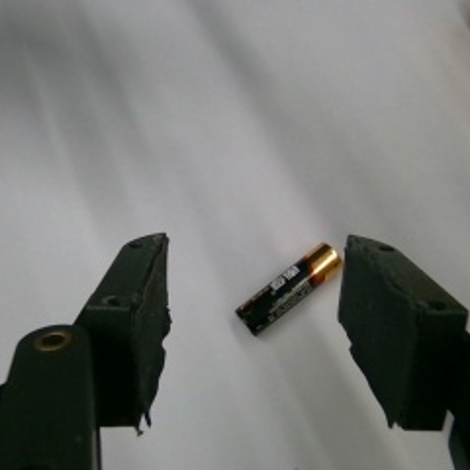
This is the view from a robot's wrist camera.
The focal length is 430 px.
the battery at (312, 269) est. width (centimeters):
1.3
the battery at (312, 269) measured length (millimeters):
48
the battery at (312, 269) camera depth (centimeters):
17.7
